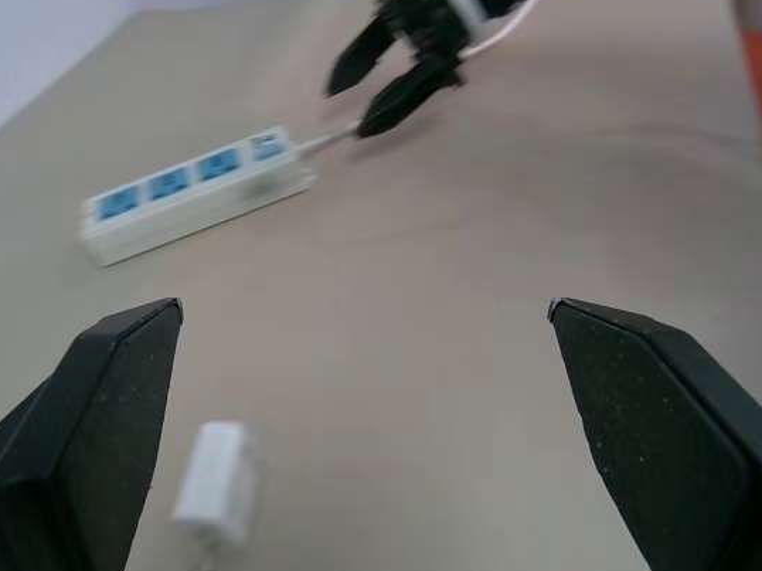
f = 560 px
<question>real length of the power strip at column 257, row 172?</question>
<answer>Approximately 17.6 centimeters.</answer>
